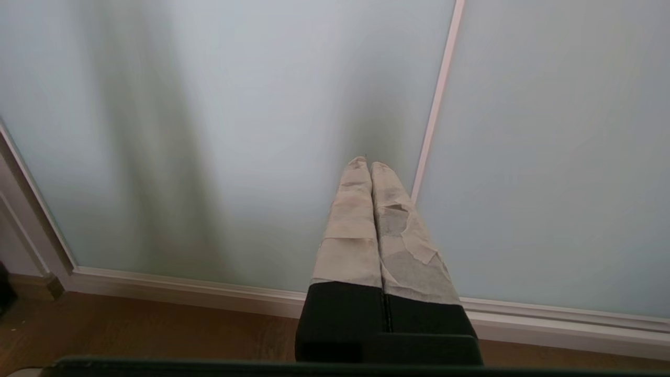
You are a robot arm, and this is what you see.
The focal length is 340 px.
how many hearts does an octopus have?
An octopus has three hearts.

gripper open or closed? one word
Closed

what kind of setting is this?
It looks like an indoor spot with a brown floor, facing frosted sliding panels in light frames.

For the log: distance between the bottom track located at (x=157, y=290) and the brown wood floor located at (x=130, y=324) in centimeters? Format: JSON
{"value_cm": 10.4}

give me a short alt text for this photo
A robot gripper with taped fingers in front of frosted, pale panels above a brown floor.

